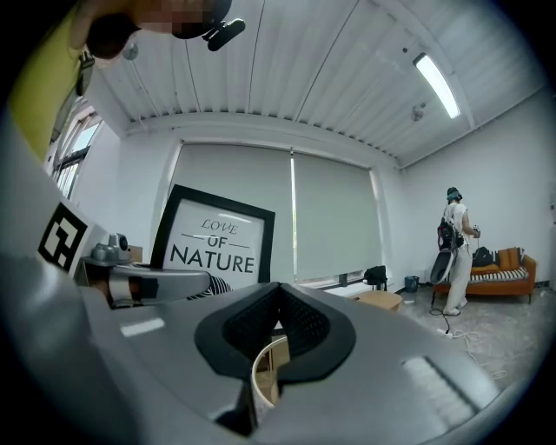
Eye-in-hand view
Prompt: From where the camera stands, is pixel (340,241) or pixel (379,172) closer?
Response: Should be pixel (340,241).

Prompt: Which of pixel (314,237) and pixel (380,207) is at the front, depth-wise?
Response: Pixel (314,237) is nearer.

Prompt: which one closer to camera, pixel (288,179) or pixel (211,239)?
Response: Pixel (211,239) sits closer.

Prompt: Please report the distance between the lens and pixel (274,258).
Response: Estimated at 1.62 m.

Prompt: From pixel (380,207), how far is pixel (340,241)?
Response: They're about 1.18 m apart.

